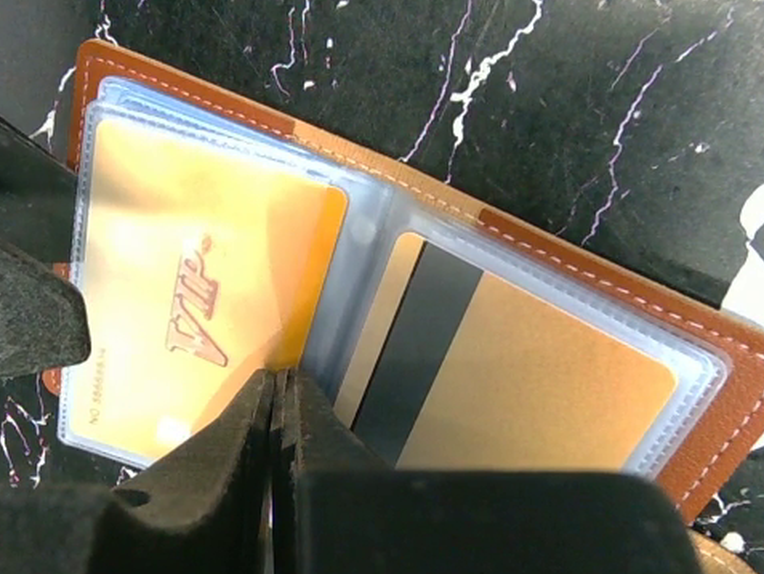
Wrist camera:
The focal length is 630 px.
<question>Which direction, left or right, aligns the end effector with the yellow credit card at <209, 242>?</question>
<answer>Easy: left.</answer>
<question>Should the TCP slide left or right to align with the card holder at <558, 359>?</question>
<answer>I'm going with right.</answer>
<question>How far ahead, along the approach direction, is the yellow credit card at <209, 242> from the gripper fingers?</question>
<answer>1.9 cm or so.</answer>
